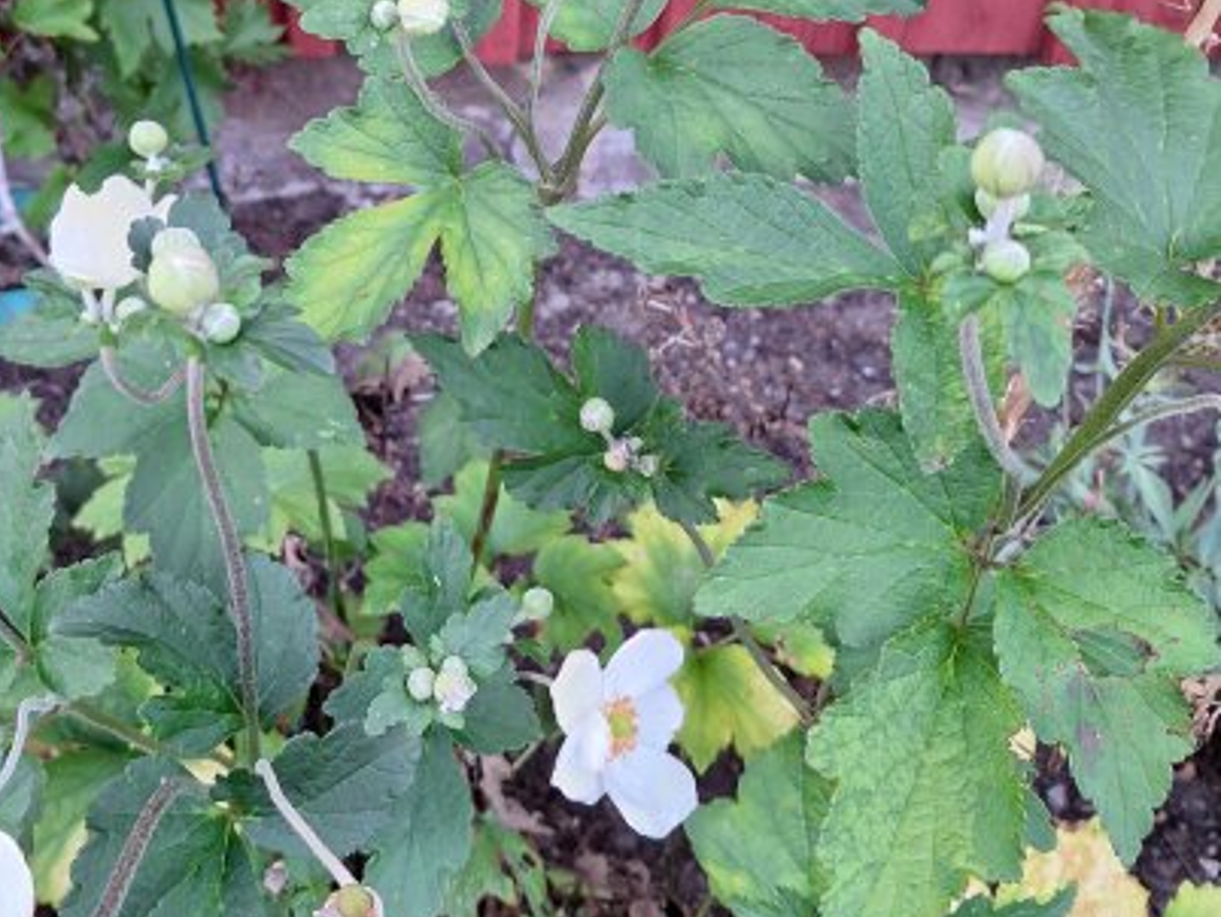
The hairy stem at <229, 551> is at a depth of 0.547 m.
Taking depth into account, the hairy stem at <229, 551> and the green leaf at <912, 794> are 0.182 m apart.
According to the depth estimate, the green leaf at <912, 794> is 0.514 m from the camera.
